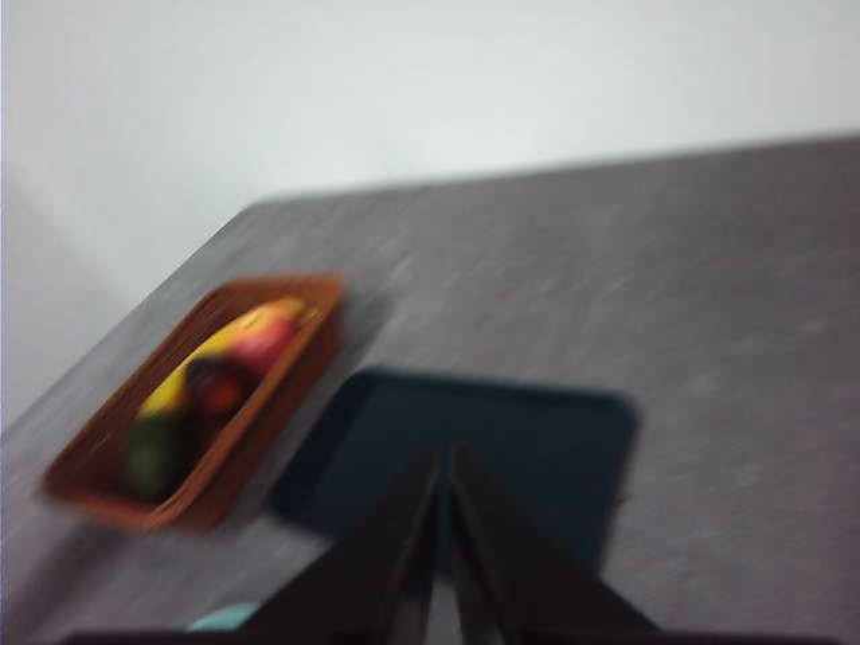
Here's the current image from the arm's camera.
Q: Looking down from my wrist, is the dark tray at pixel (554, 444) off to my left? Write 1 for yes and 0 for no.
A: 0
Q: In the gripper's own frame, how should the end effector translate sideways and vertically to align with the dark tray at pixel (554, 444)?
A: It's 8 cm to the right and 17 cm down.
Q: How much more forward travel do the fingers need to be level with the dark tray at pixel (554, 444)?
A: The dark tray at pixel (554, 444): 27 cm.
